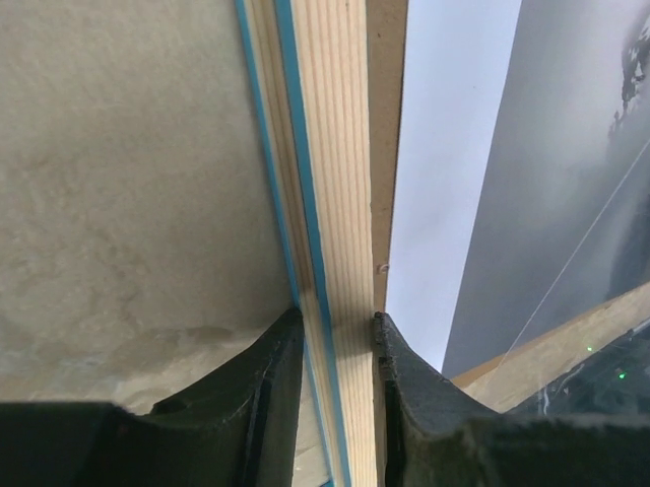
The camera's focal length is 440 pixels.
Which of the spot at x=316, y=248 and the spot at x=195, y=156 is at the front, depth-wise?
the spot at x=195, y=156
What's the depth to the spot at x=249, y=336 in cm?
14.6 centimetres
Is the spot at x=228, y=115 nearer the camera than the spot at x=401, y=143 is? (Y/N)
Y
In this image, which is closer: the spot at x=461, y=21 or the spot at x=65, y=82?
the spot at x=65, y=82
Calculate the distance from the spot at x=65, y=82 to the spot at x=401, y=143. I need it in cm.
8.3 centimetres
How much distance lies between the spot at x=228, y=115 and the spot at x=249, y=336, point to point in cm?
7.5 centimetres
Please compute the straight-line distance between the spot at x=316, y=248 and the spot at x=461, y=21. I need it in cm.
7.4 centimetres
